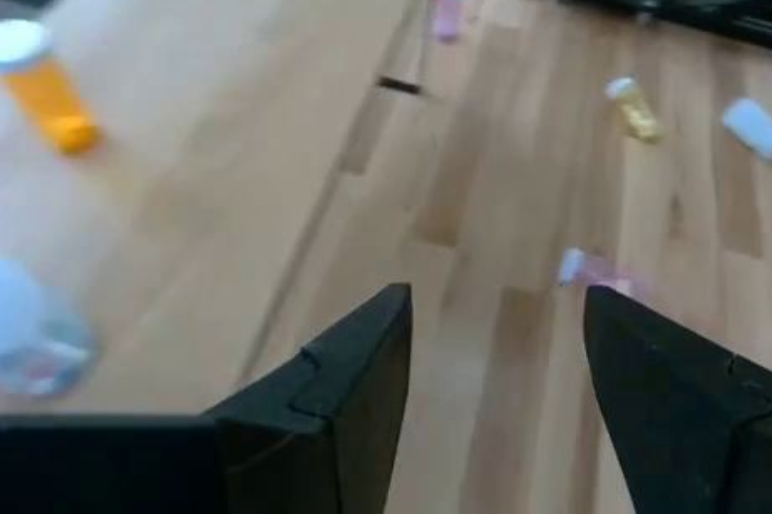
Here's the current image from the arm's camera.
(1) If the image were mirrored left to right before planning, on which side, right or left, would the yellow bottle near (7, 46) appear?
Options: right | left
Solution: right
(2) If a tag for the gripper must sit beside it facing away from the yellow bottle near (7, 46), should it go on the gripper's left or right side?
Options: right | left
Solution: right
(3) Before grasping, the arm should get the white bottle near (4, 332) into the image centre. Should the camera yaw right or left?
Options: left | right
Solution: left
